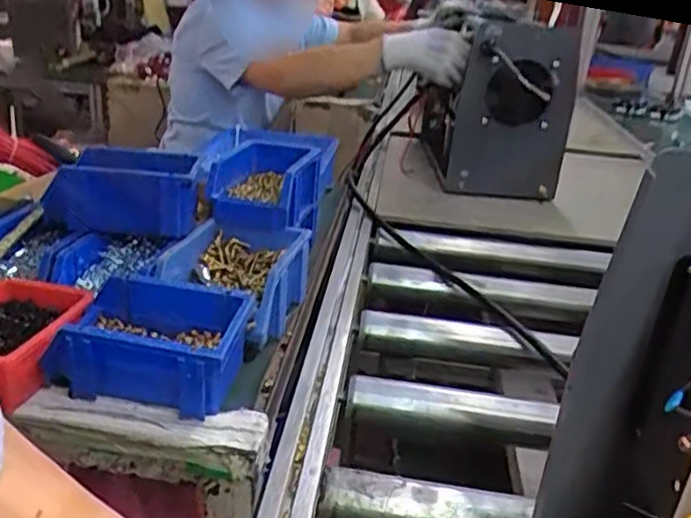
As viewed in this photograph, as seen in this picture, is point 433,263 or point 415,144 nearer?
point 433,263

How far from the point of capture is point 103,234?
2.471 ft

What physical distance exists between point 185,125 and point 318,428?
3.220 feet

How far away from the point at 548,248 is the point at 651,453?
0.694 metres

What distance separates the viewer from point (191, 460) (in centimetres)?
53.5

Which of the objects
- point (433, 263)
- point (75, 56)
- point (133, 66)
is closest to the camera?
point (433, 263)

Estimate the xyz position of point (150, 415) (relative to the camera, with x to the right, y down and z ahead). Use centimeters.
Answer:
(-16.0, 12.9, 56.2)

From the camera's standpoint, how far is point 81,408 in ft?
1.836

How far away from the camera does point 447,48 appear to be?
49.74 inches

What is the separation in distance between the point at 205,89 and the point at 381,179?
16.01 inches

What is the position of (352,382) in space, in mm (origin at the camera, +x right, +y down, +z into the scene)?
(7, 125, 705)

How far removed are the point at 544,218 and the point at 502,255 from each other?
24.2 centimetres

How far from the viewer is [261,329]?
642 millimetres

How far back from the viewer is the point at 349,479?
57.3cm

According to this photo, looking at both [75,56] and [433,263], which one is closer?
[433,263]

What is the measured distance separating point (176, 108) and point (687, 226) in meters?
1.248

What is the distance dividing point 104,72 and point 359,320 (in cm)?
160.5

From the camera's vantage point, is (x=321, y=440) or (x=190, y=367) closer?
(x=190, y=367)

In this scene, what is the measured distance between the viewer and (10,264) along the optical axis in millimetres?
726

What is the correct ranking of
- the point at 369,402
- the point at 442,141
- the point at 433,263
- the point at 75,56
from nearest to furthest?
the point at 369,402, the point at 433,263, the point at 442,141, the point at 75,56

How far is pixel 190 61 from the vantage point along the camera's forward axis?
1425mm

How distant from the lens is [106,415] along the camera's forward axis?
55.3 cm

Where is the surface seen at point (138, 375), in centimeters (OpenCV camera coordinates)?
(-17.5, 9.8, 57.7)
